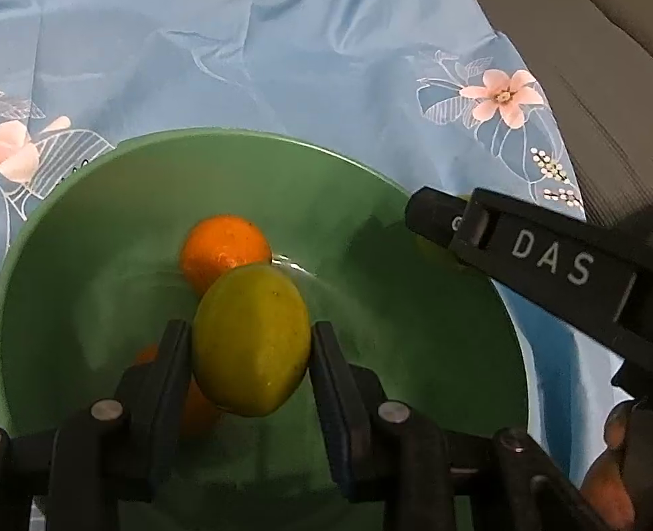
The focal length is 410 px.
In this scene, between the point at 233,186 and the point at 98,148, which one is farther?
the point at 98,148

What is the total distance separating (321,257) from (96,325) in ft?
0.423

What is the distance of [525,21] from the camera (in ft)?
1.703

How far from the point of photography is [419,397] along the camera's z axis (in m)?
0.206

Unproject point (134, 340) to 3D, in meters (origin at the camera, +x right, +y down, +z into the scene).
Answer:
(-0.088, 0.037, 0.175)

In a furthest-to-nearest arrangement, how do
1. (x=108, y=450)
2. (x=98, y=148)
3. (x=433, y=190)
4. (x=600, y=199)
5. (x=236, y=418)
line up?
(x=600, y=199)
(x=98, y=148)
(x=236, y=418)
(x=433, y=190)
(x=108, y=450)

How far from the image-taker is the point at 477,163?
426mm

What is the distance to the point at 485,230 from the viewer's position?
8.9 centimetres

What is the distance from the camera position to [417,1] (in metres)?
0.511

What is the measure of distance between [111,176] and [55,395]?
9.1cm

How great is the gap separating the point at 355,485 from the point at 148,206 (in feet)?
0.515

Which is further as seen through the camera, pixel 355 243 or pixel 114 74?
pixel 114 74

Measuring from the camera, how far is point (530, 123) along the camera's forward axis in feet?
1.440

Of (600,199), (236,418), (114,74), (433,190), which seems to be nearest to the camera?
(433,190)

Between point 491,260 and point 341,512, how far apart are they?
0.142 meters

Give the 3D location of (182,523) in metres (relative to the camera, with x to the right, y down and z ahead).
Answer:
(-0.053, 0.107, 0.136)

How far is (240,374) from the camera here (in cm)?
9.5

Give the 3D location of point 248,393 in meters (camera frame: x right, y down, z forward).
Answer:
(-0.018, 0.032, 0.096)

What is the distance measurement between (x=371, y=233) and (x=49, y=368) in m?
0.170

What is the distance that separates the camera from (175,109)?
0.296m

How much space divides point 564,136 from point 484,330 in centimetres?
44.1

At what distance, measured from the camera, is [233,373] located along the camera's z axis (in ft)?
0.310

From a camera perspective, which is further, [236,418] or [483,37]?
[483,37]
